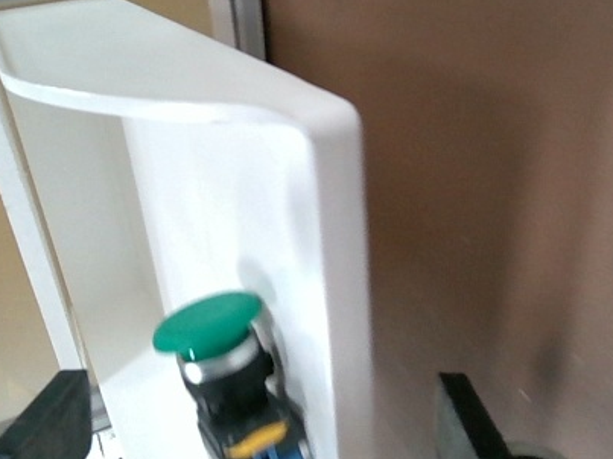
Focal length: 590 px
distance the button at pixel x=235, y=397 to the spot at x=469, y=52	13.9 cm
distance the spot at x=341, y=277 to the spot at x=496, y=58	9.3 cm
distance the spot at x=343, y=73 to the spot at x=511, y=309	12.9 cm
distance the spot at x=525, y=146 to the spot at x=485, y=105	2.0 cm
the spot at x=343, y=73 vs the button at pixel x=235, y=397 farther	the spot at x=343, y=73
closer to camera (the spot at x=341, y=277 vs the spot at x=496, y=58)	the spot at x=341, y=277
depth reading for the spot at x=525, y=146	18.1 cm
